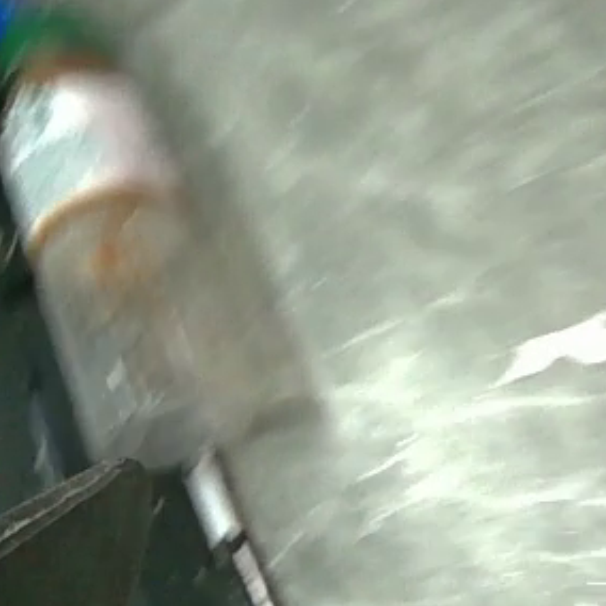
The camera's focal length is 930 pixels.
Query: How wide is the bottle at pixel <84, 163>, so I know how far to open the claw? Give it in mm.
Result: 53 mm
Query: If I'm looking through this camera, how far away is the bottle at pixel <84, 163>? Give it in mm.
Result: 300 mm
